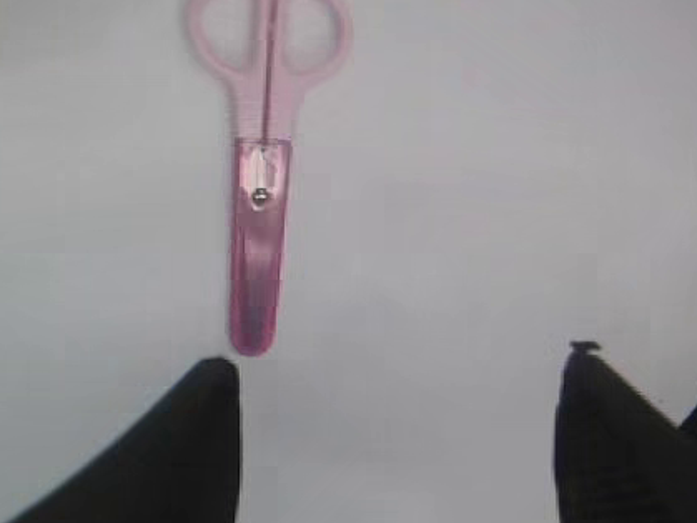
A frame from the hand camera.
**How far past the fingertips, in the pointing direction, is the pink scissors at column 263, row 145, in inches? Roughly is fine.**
6 inches.

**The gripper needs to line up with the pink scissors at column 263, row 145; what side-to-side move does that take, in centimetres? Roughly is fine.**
Just about 4 centimetres left.

